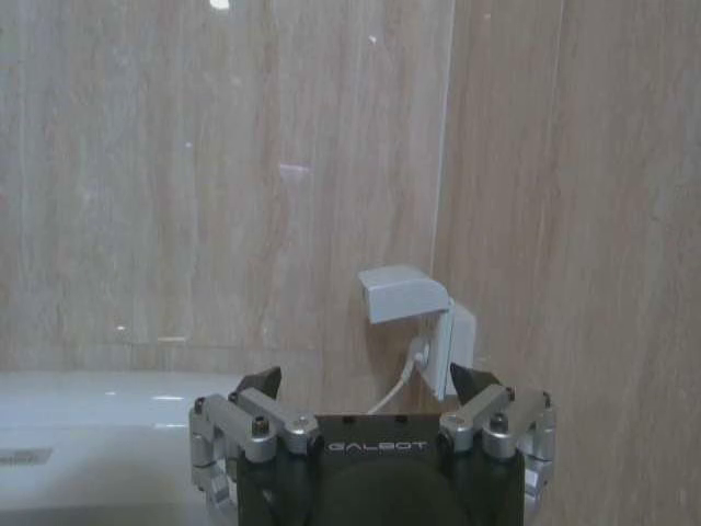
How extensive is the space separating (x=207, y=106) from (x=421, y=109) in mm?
330

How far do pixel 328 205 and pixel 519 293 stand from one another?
294 mm

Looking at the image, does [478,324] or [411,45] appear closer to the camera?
[478,324]

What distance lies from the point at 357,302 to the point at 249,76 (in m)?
0.30

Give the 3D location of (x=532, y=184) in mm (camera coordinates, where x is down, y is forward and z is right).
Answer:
(-68, 376, 192)

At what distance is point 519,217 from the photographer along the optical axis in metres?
0.39

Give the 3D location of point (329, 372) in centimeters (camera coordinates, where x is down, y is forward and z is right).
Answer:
(12.5, 56.7, -3.9)

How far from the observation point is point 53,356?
49.5 centimetres

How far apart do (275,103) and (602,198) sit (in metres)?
0.43

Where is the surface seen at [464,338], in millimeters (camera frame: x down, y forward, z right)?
(67, 452, 143)

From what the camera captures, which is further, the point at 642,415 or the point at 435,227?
the point at 435,227

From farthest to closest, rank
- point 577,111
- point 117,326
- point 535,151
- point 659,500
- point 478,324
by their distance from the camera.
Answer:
point 117,326
point 478,324
point 535,151
point 577,111
point 659,500

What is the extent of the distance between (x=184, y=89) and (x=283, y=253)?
0.738 feet

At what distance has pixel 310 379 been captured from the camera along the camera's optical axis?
562mm

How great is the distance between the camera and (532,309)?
0.36 metres

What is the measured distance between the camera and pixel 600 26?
30.6cm

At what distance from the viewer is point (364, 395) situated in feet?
1.90

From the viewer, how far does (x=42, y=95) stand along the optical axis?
18.58 inches

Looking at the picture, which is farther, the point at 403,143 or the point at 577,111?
the point at 403,143

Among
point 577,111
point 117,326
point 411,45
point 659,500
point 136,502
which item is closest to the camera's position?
point 659,500

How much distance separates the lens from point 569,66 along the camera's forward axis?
1.109 ft

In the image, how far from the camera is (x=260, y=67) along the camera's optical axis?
521mm

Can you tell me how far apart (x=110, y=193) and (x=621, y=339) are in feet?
2.00
